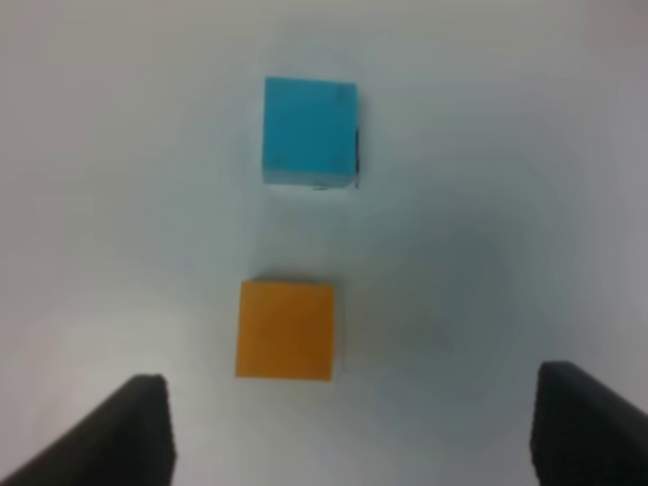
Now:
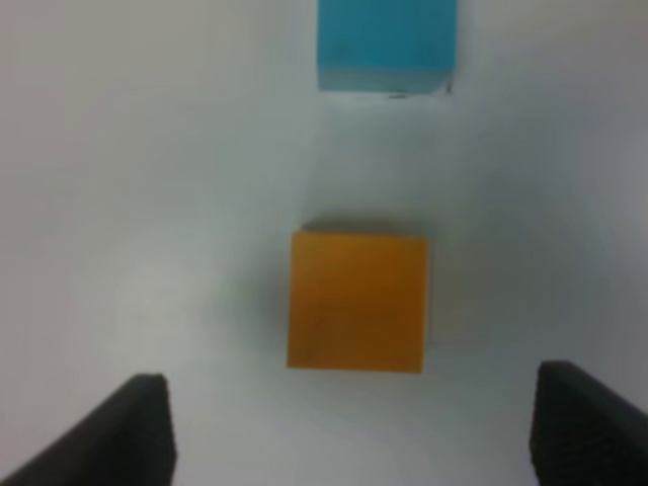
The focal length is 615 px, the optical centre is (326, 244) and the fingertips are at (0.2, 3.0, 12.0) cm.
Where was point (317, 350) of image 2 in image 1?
[257, 364]
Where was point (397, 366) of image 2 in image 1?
[314, 375]
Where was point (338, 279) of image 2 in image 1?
[273, 312]
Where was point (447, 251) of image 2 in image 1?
[353, 298]
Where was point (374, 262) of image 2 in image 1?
[298, 301]
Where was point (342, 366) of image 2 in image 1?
[275, 374]
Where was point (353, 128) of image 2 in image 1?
[288, 210]
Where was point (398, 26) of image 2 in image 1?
[318, 144]
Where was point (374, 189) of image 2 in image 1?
[301, 253]
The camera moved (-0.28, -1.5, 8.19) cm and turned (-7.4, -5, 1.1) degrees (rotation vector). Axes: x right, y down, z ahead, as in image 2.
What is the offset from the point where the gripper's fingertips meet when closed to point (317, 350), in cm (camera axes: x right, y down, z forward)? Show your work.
Same point in image 1: (257, 364)
Lens distortion: small
With the camera's turn undone = (257, 364) rotated by (7.4, 5, -1.1) degrees = (313, 283)
Shift in y = 283 - 350 = -67 px
Pixels from centre = 283 - 244 = 39 px
Depth = (focal length × move down - pixels from centre × move ahead) / shift = (615 × (-1.5) - 39 × 8.19) / (-67) = (-922.5 - 319.41) / (-67) = -1241.91 / (-67) = 18.5 cm
Right of the camera = (x - centre x) × depth / focal length = (317 - 326) × 18.5 / 615 = -0.3 cm
Down from the camera = (y - centre y) × depth / focal length = (350 - 244) × 18.5 / 615 = 3.2 cm
Offset = (right, down, depth) - fingertips = (-0.3, 3.2, 18.5) - (0.2, 3.0, 12.0) = (-0.5, 0.2, 6.5) cm
Between the fingers? no
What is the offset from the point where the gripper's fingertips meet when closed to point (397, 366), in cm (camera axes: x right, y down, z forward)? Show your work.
Same point in image 1: (314, 375)
Lens distortion: small
With the camera's turn undone = (314, 375) rotated by (7.4, 5, -1.1) degrees = (369, 294)
Shift in y = 294 - 366 = -72 px
Pixels from centre = 294 - 244 = 50 px
Depth = (focal length × move down - pixels from centre × move ahead) / shift = (615 × (-1.5) - 50 × 8.19) / (-72) = (-922.5 - 409.5) / (-72) = -1332 / (-72) = 18.5 cm
Right of the camera = (x - centre x) × depth / focal length = (397 - 326) × 18.5 / 615 = 2.1 cm
Down from the camera = (y - centre y) × depth / focal length = (366 - 244) × 18.5 / 615 = 3.7 cm
Offset = (right, down, depth) - fingertips = (2.1, 3.7, 18.5) - (0.2, 3.0, 12.0) = (1.9, 0.7, 6.5) cm
Between the fingers? no
